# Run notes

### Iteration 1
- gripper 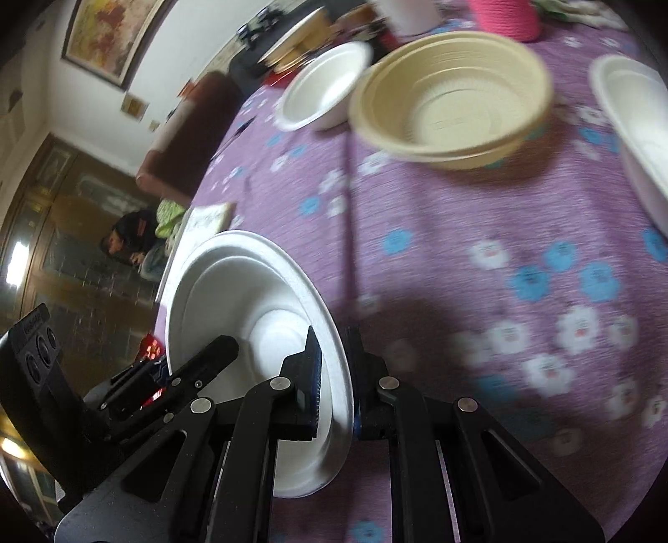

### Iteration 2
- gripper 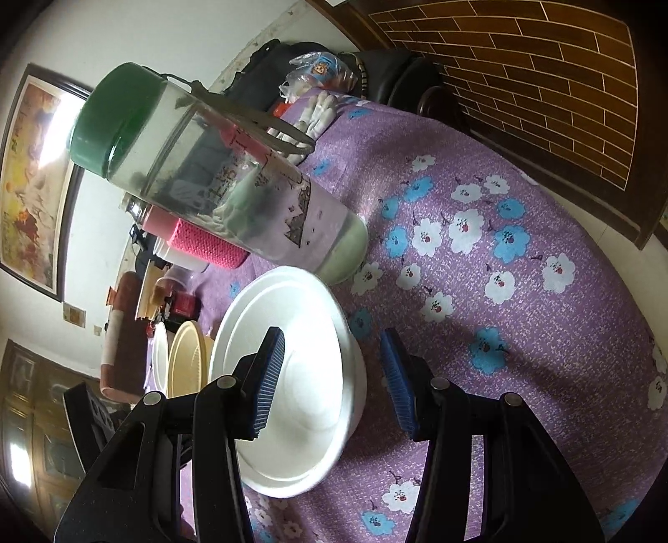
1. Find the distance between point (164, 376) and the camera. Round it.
roughly 0.38 metres
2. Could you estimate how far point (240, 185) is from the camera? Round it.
roughly 0.12 metres
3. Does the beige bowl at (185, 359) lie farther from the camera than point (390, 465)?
yes
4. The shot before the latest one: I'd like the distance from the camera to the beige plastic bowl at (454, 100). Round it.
roughly 0.16 metres
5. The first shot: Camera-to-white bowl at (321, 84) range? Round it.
roughly 0.26 metres
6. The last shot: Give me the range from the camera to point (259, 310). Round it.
roughly 0.19 metres
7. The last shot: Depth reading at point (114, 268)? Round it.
roughly 1.52 metres
